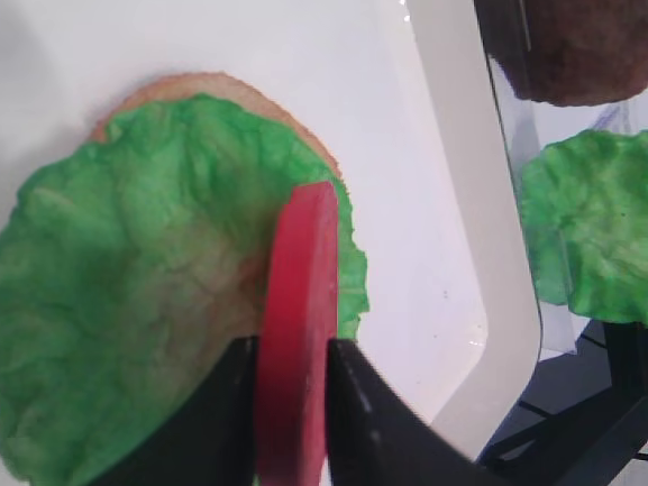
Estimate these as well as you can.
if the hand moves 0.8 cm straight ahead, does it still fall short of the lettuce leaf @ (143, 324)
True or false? True
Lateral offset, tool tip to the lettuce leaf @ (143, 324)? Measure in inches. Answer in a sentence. Compared with the fingertips, the lettuce leaf @ (143, 324) sits off to the side by 1.5 in to the left.
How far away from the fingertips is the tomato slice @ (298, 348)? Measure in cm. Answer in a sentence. The straight-line distance between the gripper tips and the tomato slice @ (298, 348) is 2.5 cm.
